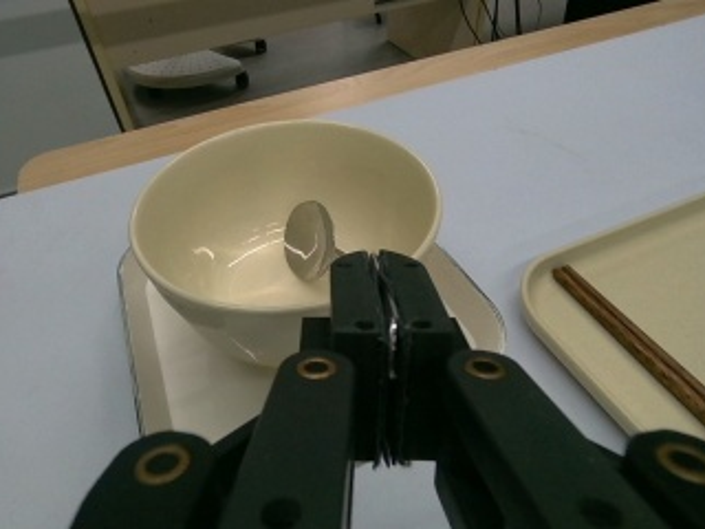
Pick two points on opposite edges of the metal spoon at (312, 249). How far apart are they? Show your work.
True size ≈ 4.1 cm
Opposite edges: (312, 201), (312, 281)
Size in pixels = 281 − 201 = 80 px
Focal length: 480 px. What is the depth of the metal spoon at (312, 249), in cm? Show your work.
Distance = focal length × true size ÷ size in pixels = 480 × 4.1 ÷ 80 = 24.6 cm
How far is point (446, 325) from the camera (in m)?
0.079
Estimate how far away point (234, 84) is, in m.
1.815
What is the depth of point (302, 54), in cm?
198.2
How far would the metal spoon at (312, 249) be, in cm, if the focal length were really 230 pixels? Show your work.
Distance = focal length × true size ÷ size in pixels = 230 × 4.1 ÷ 80 = 11.8 cm
